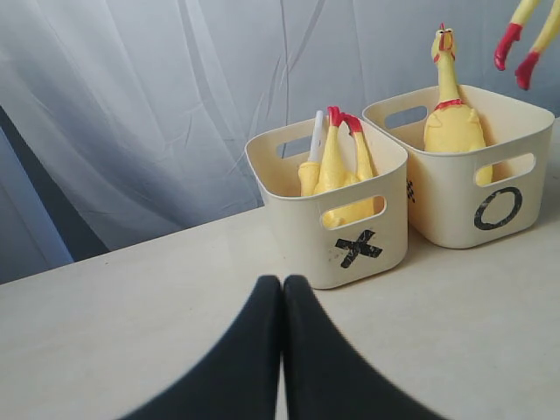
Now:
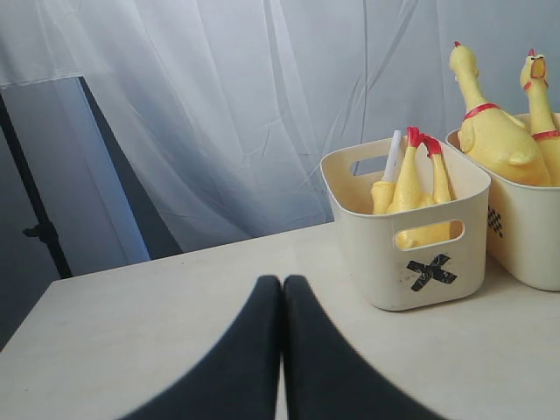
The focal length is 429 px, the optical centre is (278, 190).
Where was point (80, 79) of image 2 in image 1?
out of view
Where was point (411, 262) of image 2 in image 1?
[339, 240]
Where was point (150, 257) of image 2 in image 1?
[73, 259]
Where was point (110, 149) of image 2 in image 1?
[15, 145]
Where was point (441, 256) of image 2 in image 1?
[366, 232]
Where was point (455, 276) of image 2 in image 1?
[381, 250]
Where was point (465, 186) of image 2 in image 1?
[385, 162]
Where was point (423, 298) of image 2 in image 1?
[352, 274]
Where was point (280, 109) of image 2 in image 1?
[201, 94]
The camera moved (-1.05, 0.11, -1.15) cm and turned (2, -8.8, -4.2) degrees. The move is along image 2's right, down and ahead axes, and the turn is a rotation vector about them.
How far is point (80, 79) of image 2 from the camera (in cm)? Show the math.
Same point in image 1: out of view, so can't triangulate
Depth by eye ≈ 91.2 cm
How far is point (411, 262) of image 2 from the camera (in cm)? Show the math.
Same point in image 1: (339, 240)
Lens distortion: small
Corrected for the turn = (339, 240) rotated by (-2, 8.8, 4.2) degrees = (404, 264)
Parallax in x = 404 − 411 = -7 px, too small to triangulate
Depth by eye ≈ 49.6 cm
